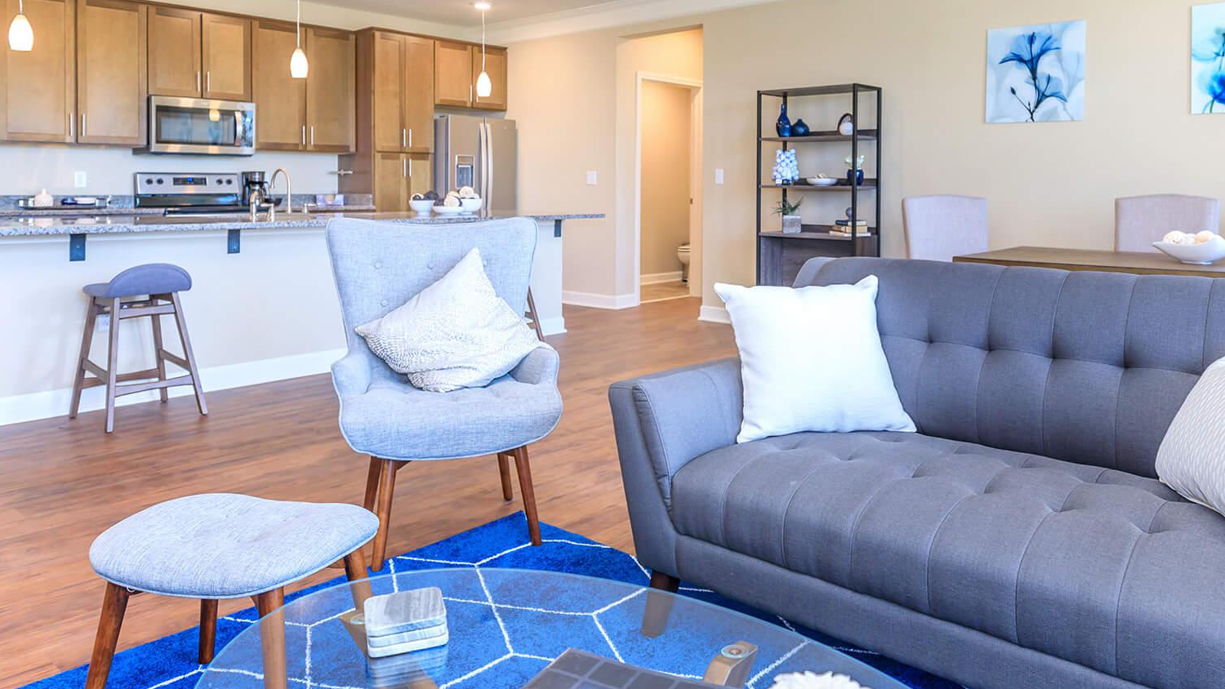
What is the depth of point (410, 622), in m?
1.433
